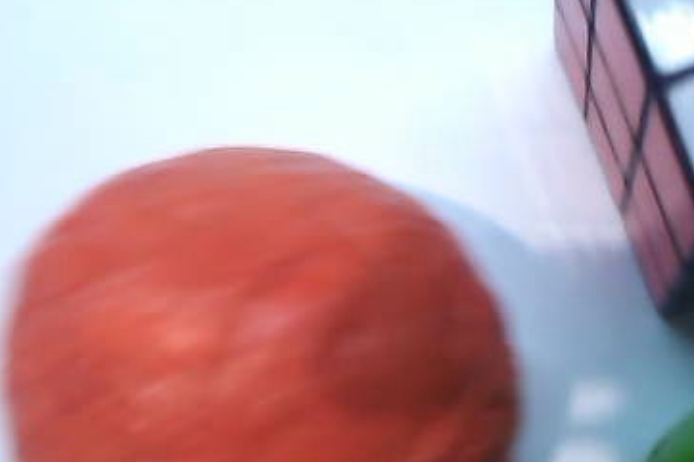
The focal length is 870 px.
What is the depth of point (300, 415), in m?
0.098
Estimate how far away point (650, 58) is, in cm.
10.4
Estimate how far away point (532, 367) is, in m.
0.158
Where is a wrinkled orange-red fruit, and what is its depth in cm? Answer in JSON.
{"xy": [263, 380], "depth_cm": 9.8}
